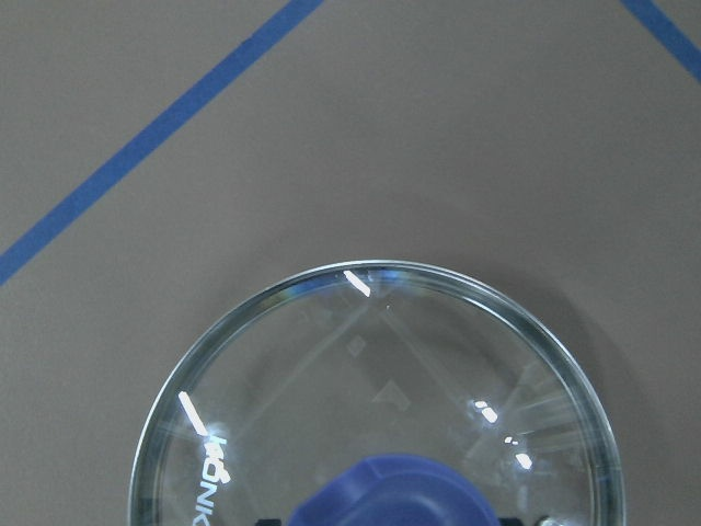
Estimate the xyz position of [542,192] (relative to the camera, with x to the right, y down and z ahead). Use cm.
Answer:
(8.4, -3.2, 22.3)

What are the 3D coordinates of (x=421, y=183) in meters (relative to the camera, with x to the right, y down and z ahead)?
(0.031, -0.036, 0.224)

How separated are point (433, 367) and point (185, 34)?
18.5 cm

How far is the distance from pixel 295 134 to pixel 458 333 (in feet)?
0.37

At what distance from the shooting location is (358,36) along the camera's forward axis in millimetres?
229

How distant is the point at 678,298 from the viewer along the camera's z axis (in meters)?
0.22

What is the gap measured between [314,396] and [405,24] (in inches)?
6.67

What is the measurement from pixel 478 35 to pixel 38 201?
0.692ft

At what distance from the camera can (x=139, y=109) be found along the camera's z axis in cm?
22.9

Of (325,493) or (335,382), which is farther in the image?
(335,382)

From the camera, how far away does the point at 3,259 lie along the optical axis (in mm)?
227

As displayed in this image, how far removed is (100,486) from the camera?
0.725 feet

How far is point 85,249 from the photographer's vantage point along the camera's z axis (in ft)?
0.74

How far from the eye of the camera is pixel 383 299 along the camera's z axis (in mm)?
216

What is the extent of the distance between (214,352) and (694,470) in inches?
8.25

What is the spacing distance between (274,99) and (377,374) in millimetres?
130

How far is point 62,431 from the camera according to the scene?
0.730ft

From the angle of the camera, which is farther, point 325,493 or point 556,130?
point 556,130

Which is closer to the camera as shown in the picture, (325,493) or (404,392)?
(325,493)

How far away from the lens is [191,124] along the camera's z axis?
22.8 centimetres

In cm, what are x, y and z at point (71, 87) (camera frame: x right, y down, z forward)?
(-12.7, -8.1, 23.1)
